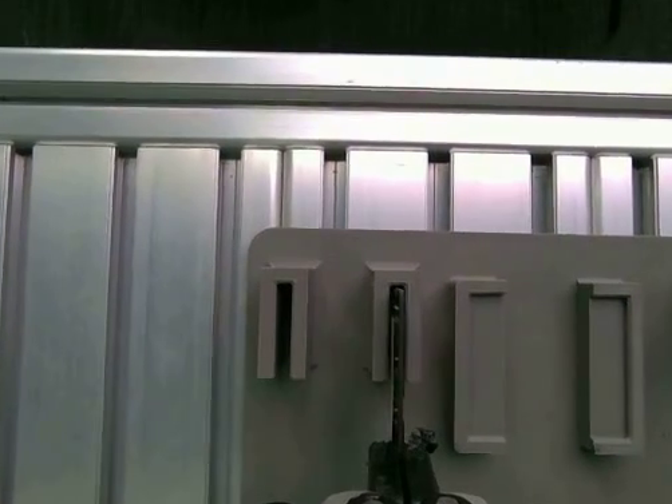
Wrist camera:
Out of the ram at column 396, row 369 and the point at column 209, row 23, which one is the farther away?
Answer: The point at column 209, row 23 is further.
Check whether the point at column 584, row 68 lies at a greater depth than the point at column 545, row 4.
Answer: no
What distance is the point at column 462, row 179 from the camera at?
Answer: It's roughly 19.7 cm from the lens.
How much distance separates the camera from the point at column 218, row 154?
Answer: Roughly 20.0 cm from the viewpoint.
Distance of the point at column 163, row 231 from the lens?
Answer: About 19.9 cm.
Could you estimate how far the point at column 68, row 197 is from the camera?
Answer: Around 19.9 cm.
